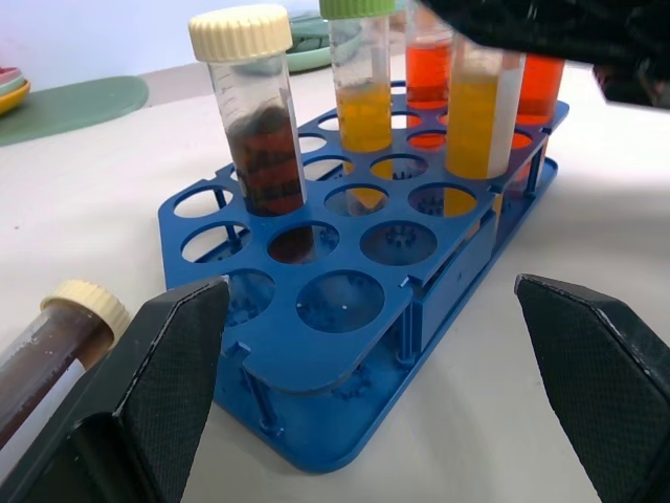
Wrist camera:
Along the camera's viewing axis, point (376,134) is 8.3 inches out.
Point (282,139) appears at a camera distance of 6.1 inches.
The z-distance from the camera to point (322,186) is 7.5 inches.
